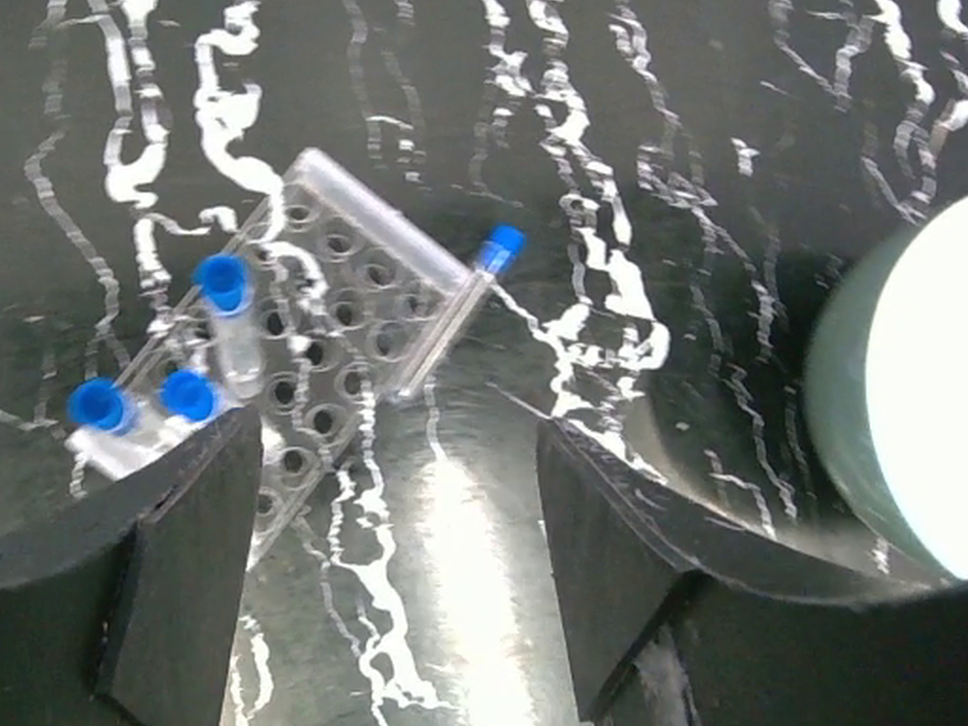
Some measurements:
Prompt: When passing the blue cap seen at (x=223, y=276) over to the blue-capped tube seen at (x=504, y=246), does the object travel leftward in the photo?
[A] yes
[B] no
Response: [B] no

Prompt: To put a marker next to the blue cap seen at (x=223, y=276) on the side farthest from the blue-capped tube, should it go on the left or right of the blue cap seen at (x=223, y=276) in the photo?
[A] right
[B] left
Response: [B] left

